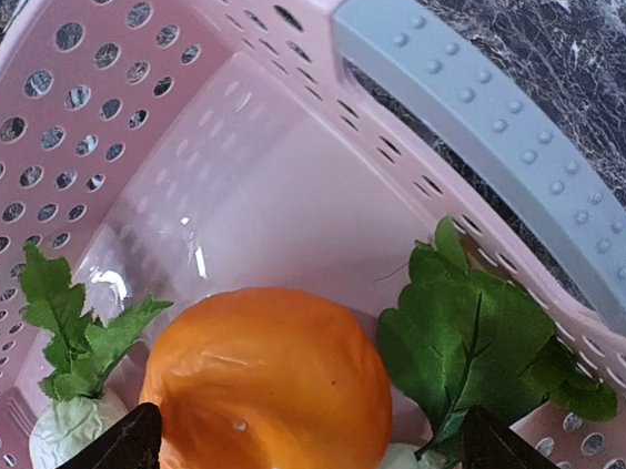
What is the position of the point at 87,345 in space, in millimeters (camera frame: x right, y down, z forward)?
(-86, 42, 123)

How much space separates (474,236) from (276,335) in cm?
6.2

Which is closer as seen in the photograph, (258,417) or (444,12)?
(258,417)

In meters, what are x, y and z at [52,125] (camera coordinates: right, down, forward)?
(-0.076, -0.032, 0.090)

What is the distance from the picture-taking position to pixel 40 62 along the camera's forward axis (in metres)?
0.07

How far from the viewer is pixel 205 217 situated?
14.2cm

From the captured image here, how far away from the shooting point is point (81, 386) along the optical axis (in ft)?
0.40

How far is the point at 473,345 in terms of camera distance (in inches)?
4.65

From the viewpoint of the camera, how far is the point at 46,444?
11.8 cm

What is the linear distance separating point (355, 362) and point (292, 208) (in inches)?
2.44

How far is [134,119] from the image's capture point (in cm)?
12.0

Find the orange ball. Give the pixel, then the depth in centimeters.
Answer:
(265,381), 8.9 centimeters

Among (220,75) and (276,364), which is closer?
(276,364)

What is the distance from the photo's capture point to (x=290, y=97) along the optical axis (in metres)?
0.13

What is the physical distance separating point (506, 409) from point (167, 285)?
137mm

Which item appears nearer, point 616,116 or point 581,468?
point 581,468

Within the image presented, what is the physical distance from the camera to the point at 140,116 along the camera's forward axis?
12.2cm

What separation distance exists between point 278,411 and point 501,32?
0.15 metres
